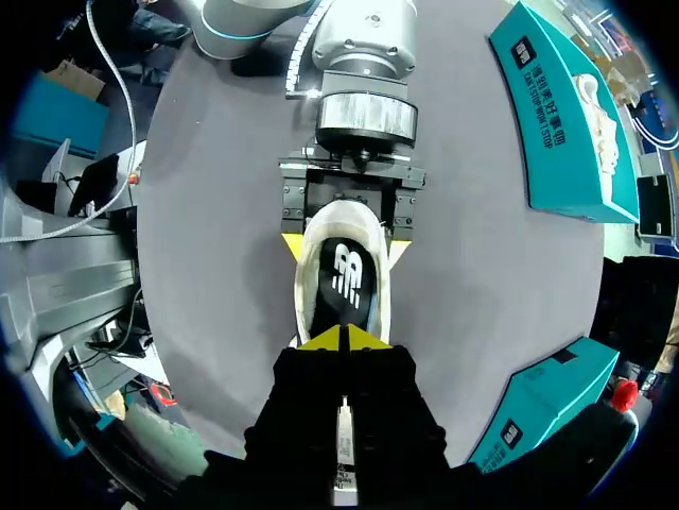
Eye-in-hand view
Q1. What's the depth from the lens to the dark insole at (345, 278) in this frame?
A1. 21.3 centimeters

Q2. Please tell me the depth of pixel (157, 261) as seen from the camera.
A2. 25.0 centimeters

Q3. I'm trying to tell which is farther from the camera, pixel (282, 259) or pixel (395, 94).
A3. pixel (282, 259)

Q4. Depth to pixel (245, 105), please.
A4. 24.2 centimeters

